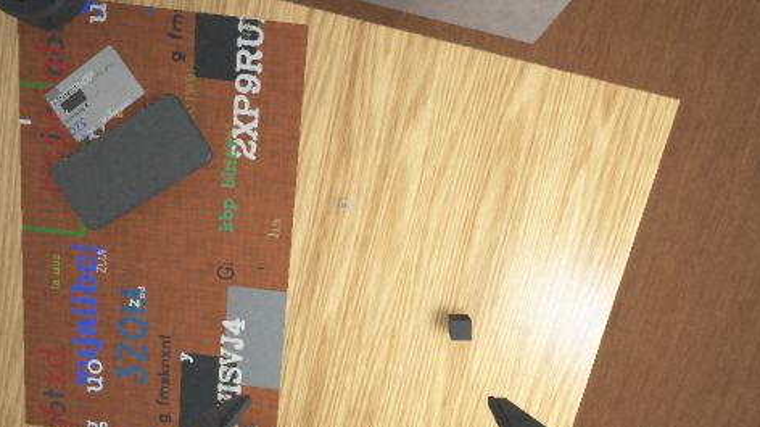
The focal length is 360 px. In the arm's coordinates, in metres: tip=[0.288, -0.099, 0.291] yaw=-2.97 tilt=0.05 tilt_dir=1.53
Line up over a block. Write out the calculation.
Block: pixel (459, 327)
Going straight down, the gripper lands at: (386, 278)
Offset right in the image ≈ 0.073 m
Offset up in the image ≈ -0.046 m
Image right, in the arm's axes = (cos(yaw), sin(yaw)) = (cos(-2.97), sin(-2.97)) = (-0.985, -0.171)
Image up, in the arm's axes = (-sin(yaw), cos(yaw)) = (0.171, -0.985)
Move = offset right × image right + offset up × image up = 0.073 × (-0.985, -0.171) + (-0.046) × (0.171, -0.985) = (-0.080, 0.033) m
Goal = tip + move = (0.288, -0.099) + (-0.080, 0.033) = (0.208, -0.066) m
Length of the move = √((-0.080)² + 0.033²) = 0.087 m
Lined up before the move (within 0.02 m)? 0.087 ≥ 0.02, so no
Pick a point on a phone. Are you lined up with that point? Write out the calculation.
Phone: pixel (132, 161)
Going straight down, the gripper lands at: (386, 278)
Offset right in the image ≈ -0.250 m
Offset up in the image ≈ 0.115 m
Image right, in the arm's axes = (cos(yaw), sin(yaw)) = (cos(-2.97), sin(-2.97)) = (-0.985, -0.171)
Image up, in the arm's axes = (-sin(yaw), cos(yaw)) = (0.171, -0.985)
Move = offset right × image right + offset up × image up = -0.250 × (-0.985, -0.171) + 0.115 × (0.171, -0.985) = (0.266, -0.071) m
Goal = tip + move = (0.288, -0.099) + (0.266, -0.071) = (0.554, -0.170) m
Length of the move = √(0.266² + (-0.071)²) = 0.275 m
Lined up (within 0.02 m)? 0.275 ≥ 0.02, so no
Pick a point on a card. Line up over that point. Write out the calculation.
Card: pixel (94, 94)
Going straight down, the gripper lands at: (386, 278)
Offset right in the image ≈ -0.288 m
Offset up in the image ≈ 0.181 m
Image right, in the arm's axes = (cos(yaw), sin(yaw)) = (cos(-2.97), sin(-2.97)) = (-0.985, -0.171)
Image up, in the arm's axes = (-sin(yaw), cos(yaw)) = (0.171, -0.985)
Move = offset right × image right + offset up × image up = -0.288 × (-0.985, -0.171) + 0.181 × (0.171, -0.985) = (0.315, -0.129) m
Goal = tip + move = (0.288, -0.099) + (0.315, -0.129) = (0.603, -0.228) m
Length of the move = √(0.315² + (-0.129)²) = 0.340 m
Lined up before the move (within 0.02 m)? 0.340 ≥ 0.02, so no
